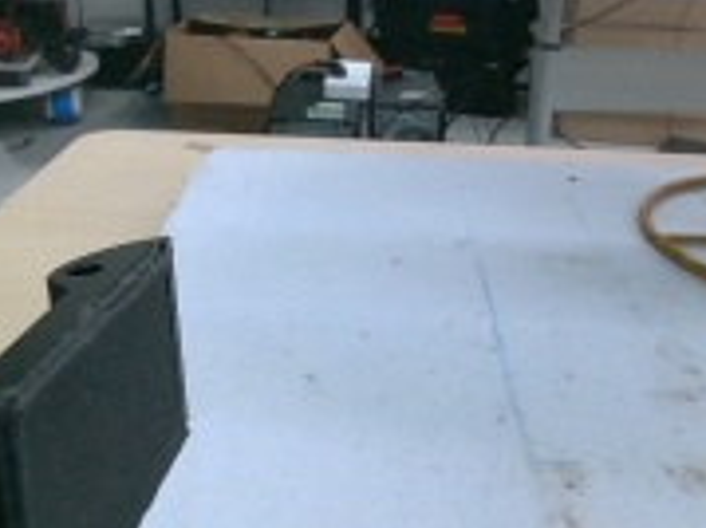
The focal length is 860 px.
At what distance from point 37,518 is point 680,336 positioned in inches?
10.98

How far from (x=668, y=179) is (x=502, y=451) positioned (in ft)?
0.890

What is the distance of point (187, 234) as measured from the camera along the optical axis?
0.390 m

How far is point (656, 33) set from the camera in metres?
2.575

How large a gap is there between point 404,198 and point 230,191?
8.8 centimetres

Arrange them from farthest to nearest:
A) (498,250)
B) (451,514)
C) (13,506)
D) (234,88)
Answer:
1. (234,88)
2. (498,250)
3. (451,514)
4. (13,506)

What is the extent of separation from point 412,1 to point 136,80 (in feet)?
3.283

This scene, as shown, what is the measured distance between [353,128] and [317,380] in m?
1.315

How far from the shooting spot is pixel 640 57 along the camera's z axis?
1.906 metres

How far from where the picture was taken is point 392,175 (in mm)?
464

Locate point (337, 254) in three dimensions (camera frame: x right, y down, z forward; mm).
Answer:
(-6, -4, 373)

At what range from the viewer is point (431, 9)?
2707 millimetres

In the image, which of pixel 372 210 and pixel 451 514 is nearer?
pixel 451 514

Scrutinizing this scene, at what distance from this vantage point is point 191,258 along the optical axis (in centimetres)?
36.8

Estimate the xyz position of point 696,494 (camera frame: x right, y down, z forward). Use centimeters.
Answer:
(9.5, 6.4, 23.1)

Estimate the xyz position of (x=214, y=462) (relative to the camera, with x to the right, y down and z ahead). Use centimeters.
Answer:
(-3.8, 5.6, 24.5)

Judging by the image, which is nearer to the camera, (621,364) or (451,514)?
(451,514)

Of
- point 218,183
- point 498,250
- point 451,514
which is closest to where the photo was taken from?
point 451,514

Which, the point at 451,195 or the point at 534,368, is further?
the point at 451,195

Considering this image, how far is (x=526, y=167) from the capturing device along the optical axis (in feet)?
1.579

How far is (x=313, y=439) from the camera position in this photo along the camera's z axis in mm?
255

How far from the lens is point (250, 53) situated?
250.1 cm

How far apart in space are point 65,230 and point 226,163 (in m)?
0.104
